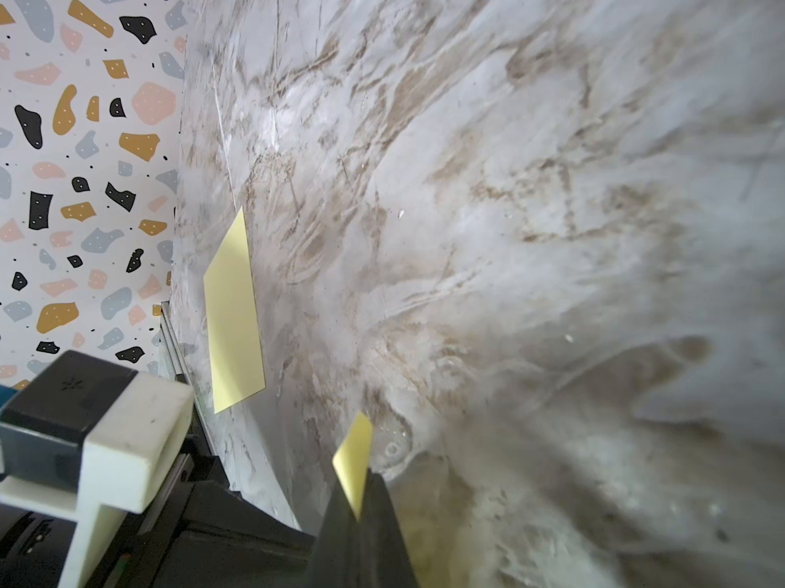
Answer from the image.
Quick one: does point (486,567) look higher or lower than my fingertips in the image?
Lower
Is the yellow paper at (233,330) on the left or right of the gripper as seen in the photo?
Left
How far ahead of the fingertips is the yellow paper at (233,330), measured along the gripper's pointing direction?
About 8.2 inches
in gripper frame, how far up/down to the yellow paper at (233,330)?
Down: 3.3 inches
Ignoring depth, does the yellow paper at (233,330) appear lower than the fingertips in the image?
No
